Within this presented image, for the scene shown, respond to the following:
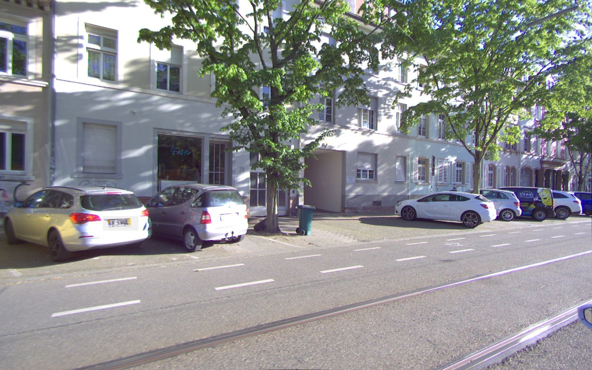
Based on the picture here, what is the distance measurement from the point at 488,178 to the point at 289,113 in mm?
23814

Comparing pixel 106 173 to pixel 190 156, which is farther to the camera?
pixel 190 156

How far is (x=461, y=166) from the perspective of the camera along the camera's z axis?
23.3 metres

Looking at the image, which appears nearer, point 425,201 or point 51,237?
point 51,237

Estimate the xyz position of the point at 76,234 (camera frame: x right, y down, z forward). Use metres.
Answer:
(-4.36, 0.89, 5.98)

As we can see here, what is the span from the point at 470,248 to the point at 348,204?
9.88m

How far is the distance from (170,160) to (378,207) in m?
13.7

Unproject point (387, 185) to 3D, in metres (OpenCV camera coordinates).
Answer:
(5.61, -0.12, 19.10)

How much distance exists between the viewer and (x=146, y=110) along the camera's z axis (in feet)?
39.5

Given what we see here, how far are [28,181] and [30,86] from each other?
3072 millimetres

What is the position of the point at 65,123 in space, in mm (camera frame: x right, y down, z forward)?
(-8248, -2177, 10744)

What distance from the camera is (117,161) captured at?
11593mm

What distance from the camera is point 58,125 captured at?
1069cm

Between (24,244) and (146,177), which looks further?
(146,177)

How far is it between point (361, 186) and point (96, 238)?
1422 centimetres

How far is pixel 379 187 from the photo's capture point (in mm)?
18718

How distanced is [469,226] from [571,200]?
1125cm

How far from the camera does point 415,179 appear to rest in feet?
66.8

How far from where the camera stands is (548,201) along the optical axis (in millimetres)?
16971

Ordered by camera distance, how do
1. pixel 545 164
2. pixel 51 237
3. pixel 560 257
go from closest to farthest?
pixel 51 237
pixel 560 257
pixel 545 164

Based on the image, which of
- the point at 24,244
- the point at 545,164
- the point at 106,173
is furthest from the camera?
the point at 545,164

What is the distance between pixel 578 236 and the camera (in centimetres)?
992

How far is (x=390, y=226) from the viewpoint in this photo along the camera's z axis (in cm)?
1171
